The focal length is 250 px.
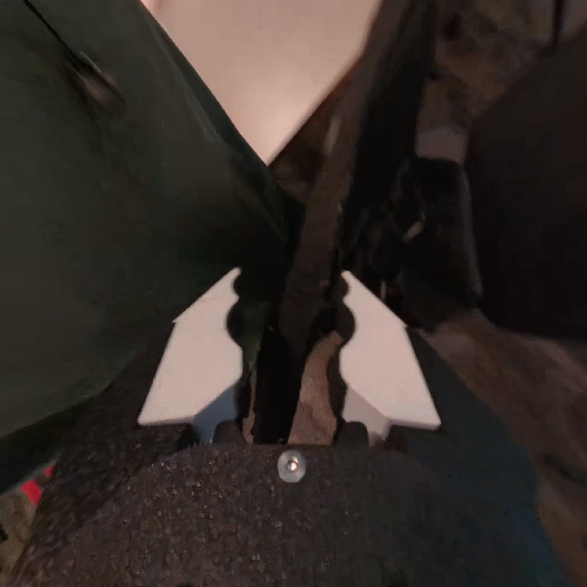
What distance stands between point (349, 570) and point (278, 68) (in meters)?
0.759

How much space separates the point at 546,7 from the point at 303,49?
1223 millimetres

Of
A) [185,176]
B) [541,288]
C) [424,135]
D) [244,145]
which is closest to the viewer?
[185,176]

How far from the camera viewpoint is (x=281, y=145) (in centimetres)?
56.6

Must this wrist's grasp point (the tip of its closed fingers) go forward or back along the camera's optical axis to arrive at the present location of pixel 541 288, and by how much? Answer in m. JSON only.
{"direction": "forward", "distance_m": 0.298}

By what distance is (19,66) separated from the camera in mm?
87

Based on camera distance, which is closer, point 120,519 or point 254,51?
point 120,519

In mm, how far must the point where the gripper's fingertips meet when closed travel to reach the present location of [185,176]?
86

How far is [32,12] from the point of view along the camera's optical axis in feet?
0.290

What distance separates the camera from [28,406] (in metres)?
0.110

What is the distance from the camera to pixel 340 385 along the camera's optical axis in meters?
0.073

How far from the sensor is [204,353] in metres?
0.079

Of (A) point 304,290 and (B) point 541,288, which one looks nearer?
(A) point 304,290

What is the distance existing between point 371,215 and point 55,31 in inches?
9.38

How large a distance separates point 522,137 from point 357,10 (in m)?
0.415

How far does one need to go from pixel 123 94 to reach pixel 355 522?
0.176 m

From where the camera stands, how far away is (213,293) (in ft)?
0.360

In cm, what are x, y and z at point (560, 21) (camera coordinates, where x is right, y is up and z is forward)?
(95.4, 97.0, 87.8)

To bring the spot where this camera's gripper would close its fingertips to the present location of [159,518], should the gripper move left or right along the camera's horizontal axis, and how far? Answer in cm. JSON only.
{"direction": "left", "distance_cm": 2.3}

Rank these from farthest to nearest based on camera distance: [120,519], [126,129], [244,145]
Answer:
[244,145]
[126,129]
[120,519]

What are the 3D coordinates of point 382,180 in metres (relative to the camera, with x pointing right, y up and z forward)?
(0.082, 0.104, 0.226)

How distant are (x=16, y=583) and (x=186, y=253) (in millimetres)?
148

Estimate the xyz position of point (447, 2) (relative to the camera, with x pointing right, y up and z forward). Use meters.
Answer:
(0.664, 1.253, 1.060)

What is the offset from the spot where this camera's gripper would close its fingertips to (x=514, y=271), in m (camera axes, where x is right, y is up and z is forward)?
(0.449, 0.029, 0.347)

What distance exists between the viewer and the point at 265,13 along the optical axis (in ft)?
1.833

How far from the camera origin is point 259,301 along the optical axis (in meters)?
0.216
